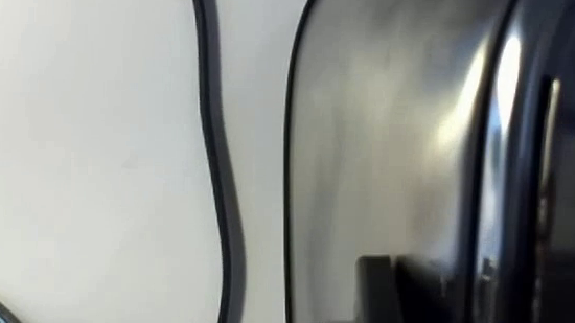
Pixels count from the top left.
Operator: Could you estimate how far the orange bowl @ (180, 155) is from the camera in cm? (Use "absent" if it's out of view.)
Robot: absent
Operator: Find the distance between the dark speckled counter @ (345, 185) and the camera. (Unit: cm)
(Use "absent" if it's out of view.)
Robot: absent
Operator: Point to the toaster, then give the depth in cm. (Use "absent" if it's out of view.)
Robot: (392, 155), 17.6 cm
